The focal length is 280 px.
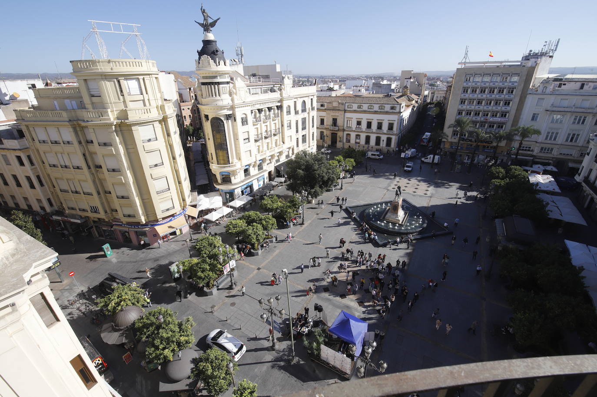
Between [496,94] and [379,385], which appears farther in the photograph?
[496,94]

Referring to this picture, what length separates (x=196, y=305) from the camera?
24594 mm

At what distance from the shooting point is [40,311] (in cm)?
965

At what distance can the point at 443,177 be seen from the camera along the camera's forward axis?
5181cm

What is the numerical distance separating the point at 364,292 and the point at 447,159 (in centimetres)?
4830

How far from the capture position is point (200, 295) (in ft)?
84.7

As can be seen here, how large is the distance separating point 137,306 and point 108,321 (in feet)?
7.05

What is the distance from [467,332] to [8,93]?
66.1m

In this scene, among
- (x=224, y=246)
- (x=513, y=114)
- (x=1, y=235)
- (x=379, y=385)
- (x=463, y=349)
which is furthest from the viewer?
(x=513, y=114)

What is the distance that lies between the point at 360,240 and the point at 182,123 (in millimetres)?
59176

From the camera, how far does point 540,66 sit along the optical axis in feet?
198

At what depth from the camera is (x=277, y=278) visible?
2669 centimetres

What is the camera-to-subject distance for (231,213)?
39.5 metres

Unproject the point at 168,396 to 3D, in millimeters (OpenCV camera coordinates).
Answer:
(-8402, 12778, 17906)

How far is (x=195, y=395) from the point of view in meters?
17.7

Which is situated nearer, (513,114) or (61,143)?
(61,143)

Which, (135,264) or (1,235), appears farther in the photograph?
(135,264)

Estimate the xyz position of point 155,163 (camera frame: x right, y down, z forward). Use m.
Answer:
(-15.66, -3.79, 30.42)

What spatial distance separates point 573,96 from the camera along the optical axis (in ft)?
152

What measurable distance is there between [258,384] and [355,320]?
7723 millimetres

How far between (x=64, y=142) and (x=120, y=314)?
808 inches

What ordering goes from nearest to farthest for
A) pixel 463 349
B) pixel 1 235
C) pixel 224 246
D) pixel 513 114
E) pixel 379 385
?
pixel 379 385
pixel 1 235
pixel 463 349
pixel 224 246
pixel 513 114

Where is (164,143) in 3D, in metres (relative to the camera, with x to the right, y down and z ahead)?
(-14.86, -6.12, 30.64)
